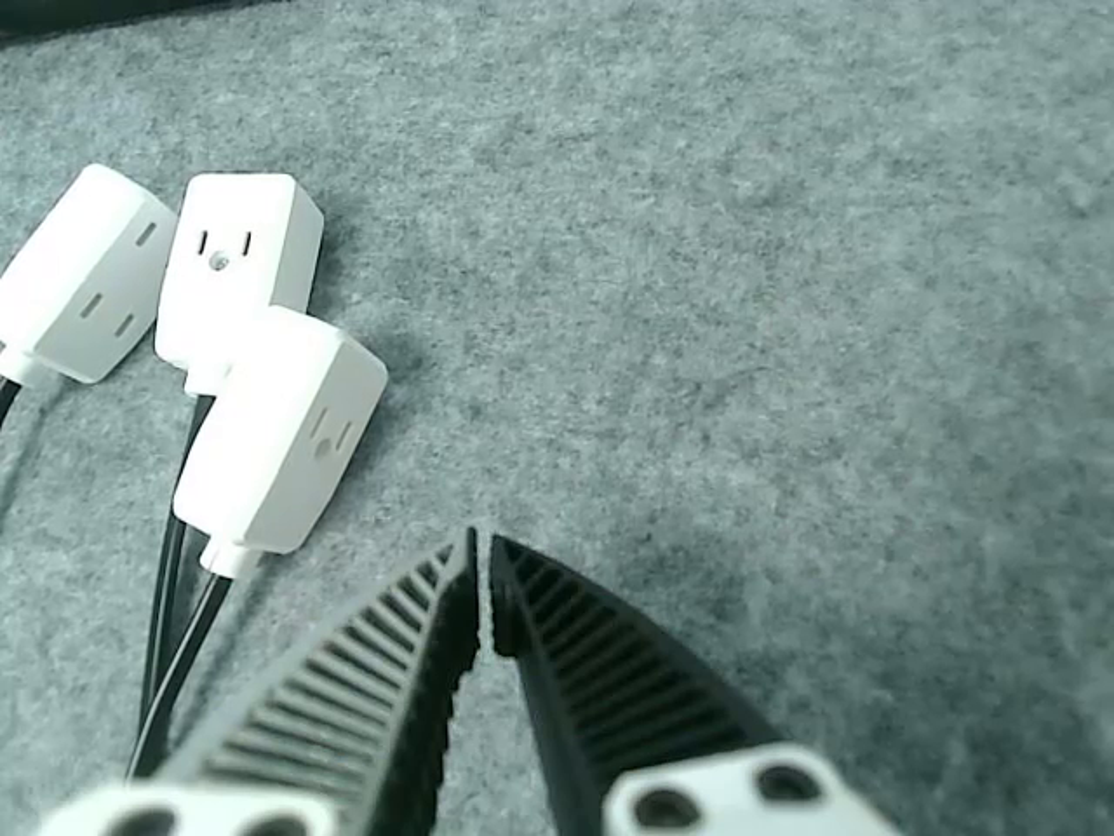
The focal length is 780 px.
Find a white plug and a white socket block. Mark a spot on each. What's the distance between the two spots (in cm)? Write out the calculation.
White plug: at (281, 434), depth ~ 16.0 cm
White socket block: at (246, 248), depth ~ 19.0 cm
Difference across the image ~ 4.8 cm
Depth difference = 19.0 - 16.0 = 3.0 cm
Straight-line distance = sqrt(difference across the image**2 + depth difference**2) = sqrt(4.8**2 + 3.0**2) = 5.7 cm
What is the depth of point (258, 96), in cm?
23.5
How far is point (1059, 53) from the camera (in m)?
0.196
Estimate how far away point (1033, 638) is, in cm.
14.9
